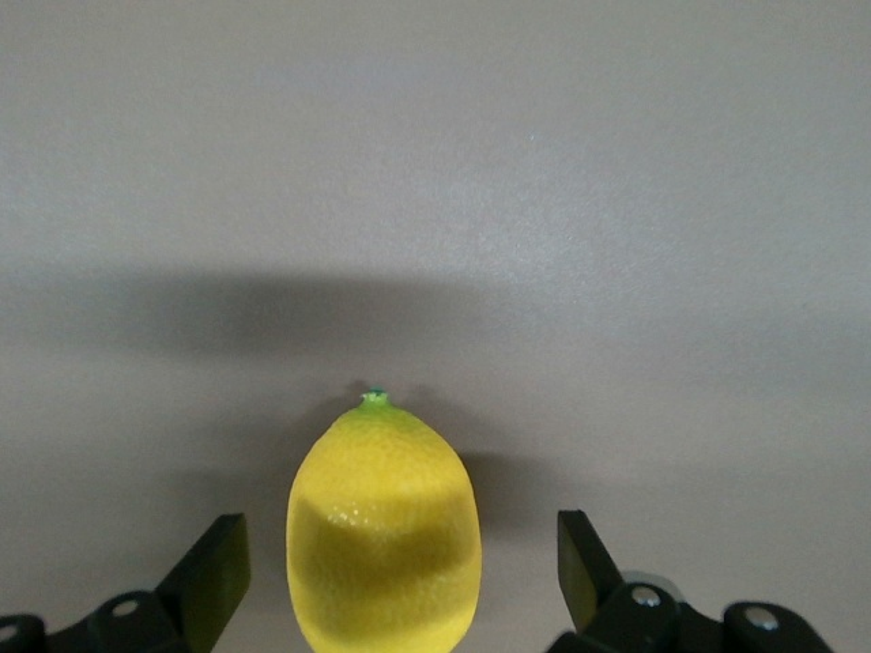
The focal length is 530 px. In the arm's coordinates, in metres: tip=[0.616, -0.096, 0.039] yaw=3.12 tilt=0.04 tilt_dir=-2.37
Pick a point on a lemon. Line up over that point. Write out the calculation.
Lemon: at (384, 525)
Going straight down, the gripper lands at: (404, 520)
Offset right in the picture ≈ -0.005 m
Offset up in the picture ≈ 0.006 m
Picture right, in the arm's axes = (cos(yaw), sin(yaw)) = (cos(3.12), sin(3.12)) = (-1.000, 0.022)
Picture up, in the arm's axes = (-sin(yaw), cos(yaw)) = (-0.022, -1.000)
Move = offset right · picture right + offset up · picture up = -0.005 · (-1.000, 0.022) + 0.006 · (-0.022, -1.000) = (0.005, -0.006) m
New position = tip + move = (0.616, -0.096) + (0.005, -0.006) = (0.621, -0.102) m
Distance to move = √(0.005² + (-0.006)²) = 0.008 m
Lined up to begin with (within 0.02 m)? 0.008 < 0.02, so yes
